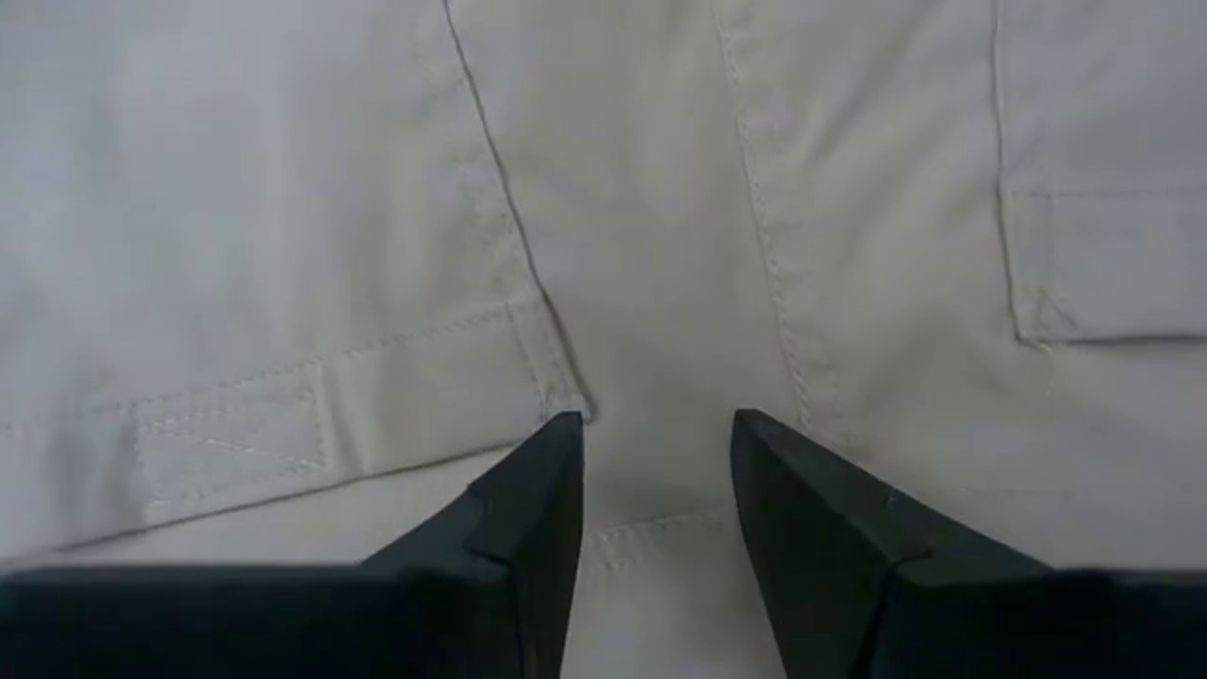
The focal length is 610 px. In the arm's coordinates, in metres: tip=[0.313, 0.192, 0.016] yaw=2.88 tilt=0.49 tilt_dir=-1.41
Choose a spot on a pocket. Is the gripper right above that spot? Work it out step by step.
Pocket: at (1100, 57)
Going straight down, the gripper lands at: (672, 438)
Error right in the picture ≈ 0.084 m
Error up in the picture ≈ 0.076 m
Picture right, in the arm's axes = (cos(yaw), sin(yaw)) = (cos(2.88), sin(2.88)) = (-0.966, 0.259)
Picture up, in the arm's axes = (-sin(yaw), cos(yaw)) = (-0.259, -0.966)
Move = error right × picture right + error up × picture up = 0.084 × (-0.966, 0.259) + 0.076 × (-0.259, -0.966) = (-0.101, -0.052) m
Goal = tip + move = (0.313, 0.192) + (-0.101, -0.052) = (0.212, 0.140) m
Distance to move = √((-0.101)² + (-0.052)²) = 0.114 m
Lined up (within 0.02 m)? 0.114 ≥ 0.02, so no
